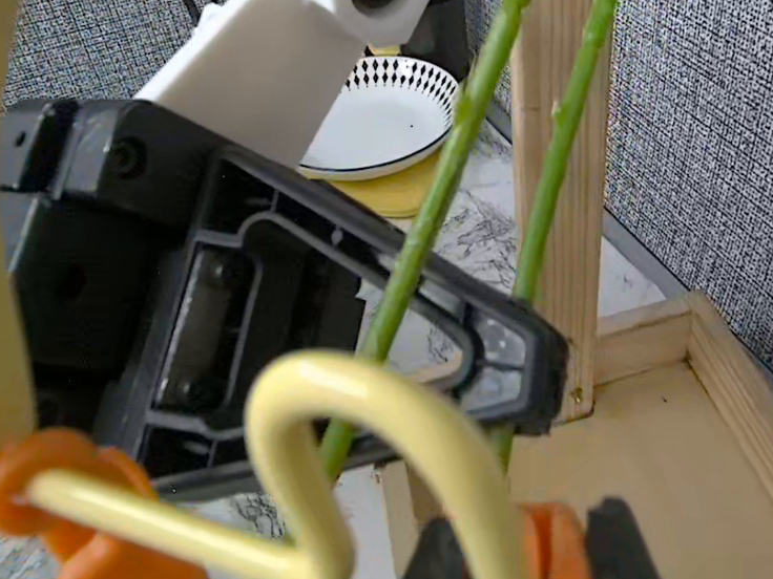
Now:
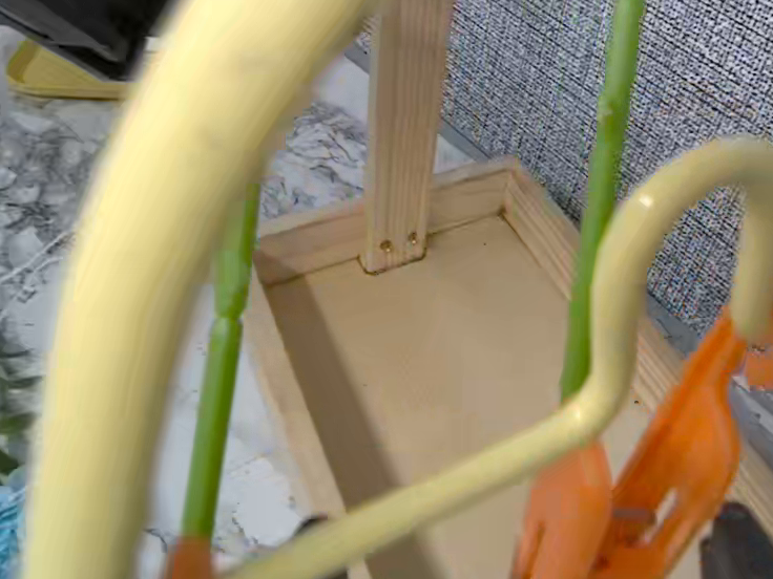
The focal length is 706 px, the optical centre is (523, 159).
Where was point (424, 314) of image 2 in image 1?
[589, 488]
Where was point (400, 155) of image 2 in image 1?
[556, 310]
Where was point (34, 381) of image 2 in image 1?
hidden
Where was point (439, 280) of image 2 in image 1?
[609, 444]
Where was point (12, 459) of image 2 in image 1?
out of view
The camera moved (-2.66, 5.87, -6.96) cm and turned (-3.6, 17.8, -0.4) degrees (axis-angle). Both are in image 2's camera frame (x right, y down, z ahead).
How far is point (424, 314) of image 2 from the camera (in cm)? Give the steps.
Same point in image 1: (589, 488)
Lens distortion: small, but non-square pixels can throw off triangulation
Depth ≈ 51.3 cm
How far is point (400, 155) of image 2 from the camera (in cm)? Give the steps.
Same point in image 1: (556, 310)
Lens distortion: small, but non-square pixels can throw off triangulation
Depth ≈ 47.4 cm
